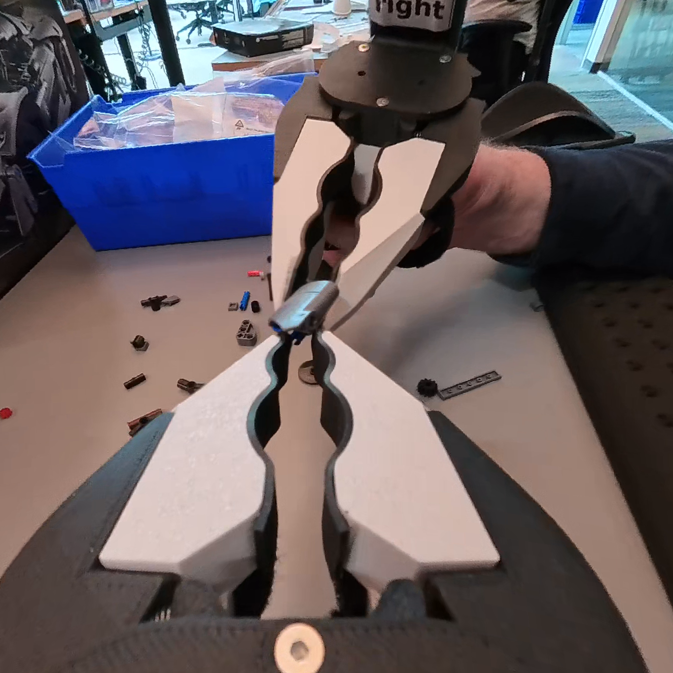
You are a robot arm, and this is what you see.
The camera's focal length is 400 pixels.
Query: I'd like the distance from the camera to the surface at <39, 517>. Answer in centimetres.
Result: The surface at <39, 517> sits about 21.1 cm away.
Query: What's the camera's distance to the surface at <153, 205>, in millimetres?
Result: The depth is 404 mm.
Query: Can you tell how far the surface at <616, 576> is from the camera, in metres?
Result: The surface at <616, 576> sits about 0.196 m away.
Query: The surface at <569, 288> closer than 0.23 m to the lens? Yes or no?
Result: No
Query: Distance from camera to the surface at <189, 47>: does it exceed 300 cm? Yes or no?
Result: Yes
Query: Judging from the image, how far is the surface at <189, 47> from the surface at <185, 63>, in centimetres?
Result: About 72.9 cm.
